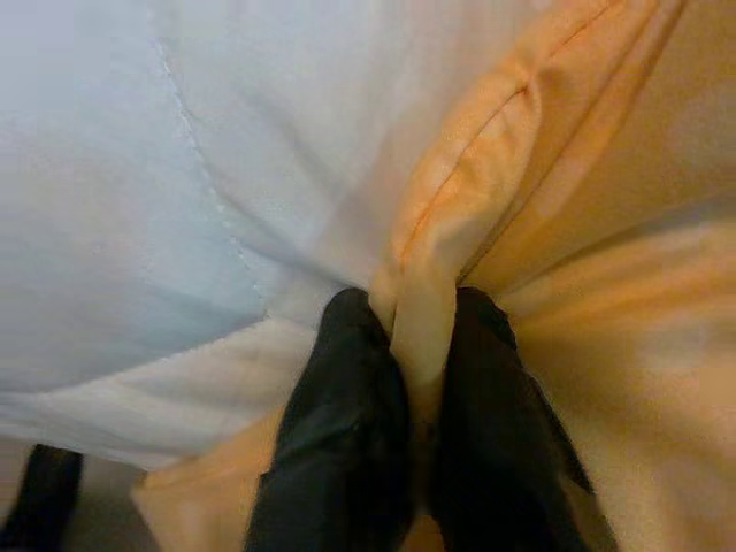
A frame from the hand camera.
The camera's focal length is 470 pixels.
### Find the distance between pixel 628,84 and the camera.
Approximately 7.0 cm.

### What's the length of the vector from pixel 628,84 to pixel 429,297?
Approximately 4.4 cm.

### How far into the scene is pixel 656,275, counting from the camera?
Approximately 8.6 cm.

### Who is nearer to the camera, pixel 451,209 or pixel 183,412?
Pixel 451,209.

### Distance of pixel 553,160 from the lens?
Approximately 7.5 cm.

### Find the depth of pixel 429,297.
Approximately 6.8 cm.

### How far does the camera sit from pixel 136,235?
Approximately 8.7 cm.

